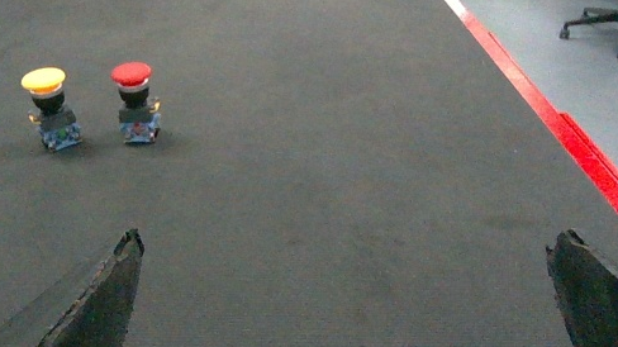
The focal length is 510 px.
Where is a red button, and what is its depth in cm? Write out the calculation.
Position in the image: (131, 74)
Endpoints: (112, 74), (151, 74)
Apparent size = 151 - 112 = 39 px
Real size ~ 3.8 cm
Distance = focal length * real size / apparent size = 510 * 3.8 / 39 = 49.7 cm
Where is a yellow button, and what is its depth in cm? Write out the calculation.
Position in the image: (43, 80)
Endpoints: (22, 80), (63, 80)
Apparent size = 63 - 22 = 41 px
Real size ~ 3.8 cm
Distance = focal length * real size / apparent size = 510 * 3.8 / 41 = 47.3 cm
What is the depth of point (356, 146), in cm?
53.2
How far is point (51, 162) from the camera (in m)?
0.497
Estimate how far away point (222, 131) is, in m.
0.552
